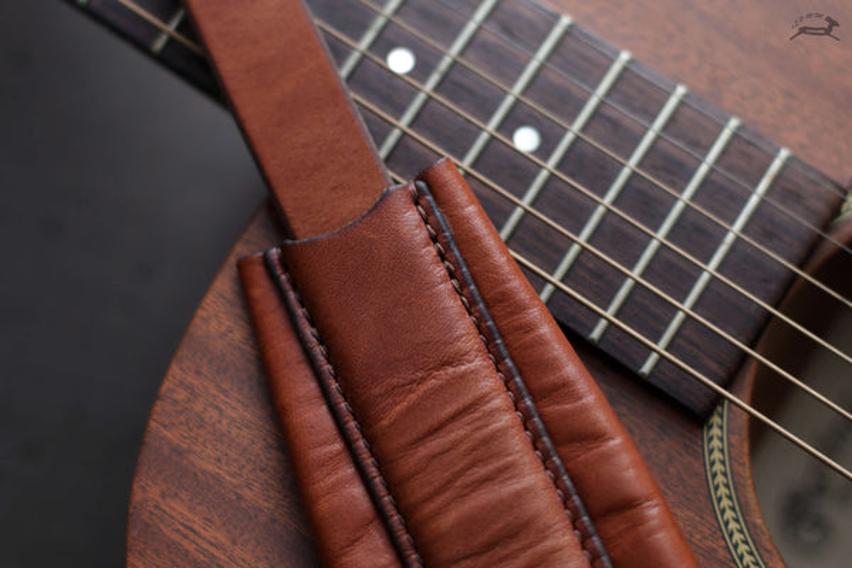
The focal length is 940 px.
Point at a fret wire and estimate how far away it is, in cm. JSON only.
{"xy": [719, 256], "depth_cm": 18.9}
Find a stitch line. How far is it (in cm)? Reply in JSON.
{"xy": [494, 362], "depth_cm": 16.3}
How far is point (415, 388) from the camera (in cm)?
16.1
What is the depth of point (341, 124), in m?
0.17
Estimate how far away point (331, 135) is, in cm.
17.4
